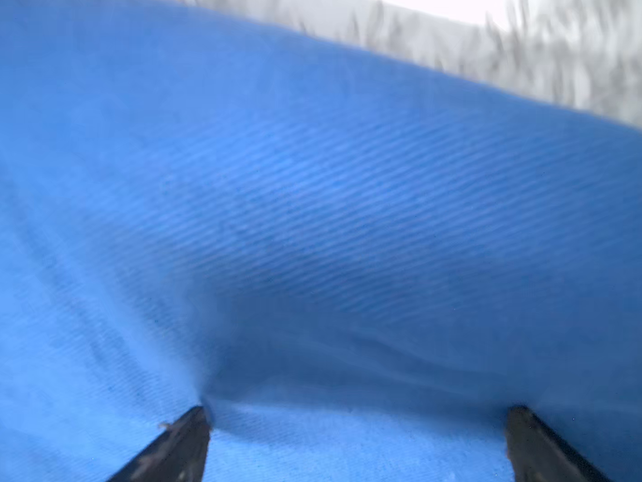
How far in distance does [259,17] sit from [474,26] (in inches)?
1.95

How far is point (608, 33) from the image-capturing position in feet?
0.200

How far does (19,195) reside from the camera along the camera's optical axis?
0.287ft

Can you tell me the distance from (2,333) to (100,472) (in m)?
0.058

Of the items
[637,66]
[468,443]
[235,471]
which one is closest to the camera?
[637,66]

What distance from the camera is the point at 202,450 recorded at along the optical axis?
0.314ft

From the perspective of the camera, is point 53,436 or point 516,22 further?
point 53,436

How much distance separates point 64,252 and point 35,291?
19mm

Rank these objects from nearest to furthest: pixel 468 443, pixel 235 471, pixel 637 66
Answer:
pixel 637 66
pixel 468 443
pixel 235 471

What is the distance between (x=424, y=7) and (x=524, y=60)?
0.025m

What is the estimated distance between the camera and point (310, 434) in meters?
0.102

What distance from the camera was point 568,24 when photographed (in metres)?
0.062

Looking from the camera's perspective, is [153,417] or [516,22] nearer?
[516,22]

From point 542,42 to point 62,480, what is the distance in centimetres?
20.5

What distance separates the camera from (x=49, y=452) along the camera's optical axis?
12.4 cm

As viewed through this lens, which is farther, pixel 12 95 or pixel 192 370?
pixel 192 370

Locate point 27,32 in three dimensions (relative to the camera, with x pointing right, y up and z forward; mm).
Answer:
(-64, 43, 78)

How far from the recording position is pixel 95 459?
12.1cm

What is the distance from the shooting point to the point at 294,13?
0.242ft

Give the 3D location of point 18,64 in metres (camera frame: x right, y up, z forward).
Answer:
(-0.068, 0.037, 0.079)

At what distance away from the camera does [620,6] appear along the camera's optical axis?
0.196 ft

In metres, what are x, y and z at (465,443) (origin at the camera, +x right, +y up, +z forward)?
(0.046, -0.060, 0.091)
